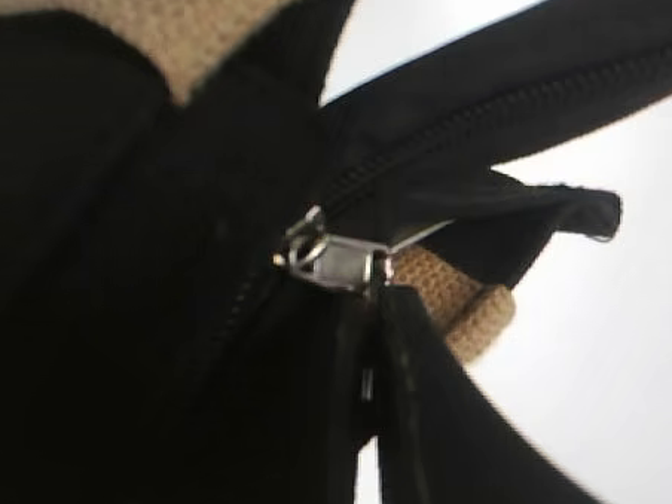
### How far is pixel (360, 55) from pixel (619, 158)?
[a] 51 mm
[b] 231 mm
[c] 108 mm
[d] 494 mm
[b]

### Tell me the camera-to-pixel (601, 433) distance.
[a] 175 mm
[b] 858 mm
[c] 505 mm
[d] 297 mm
[c]

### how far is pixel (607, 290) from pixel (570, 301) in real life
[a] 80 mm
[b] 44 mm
[b]

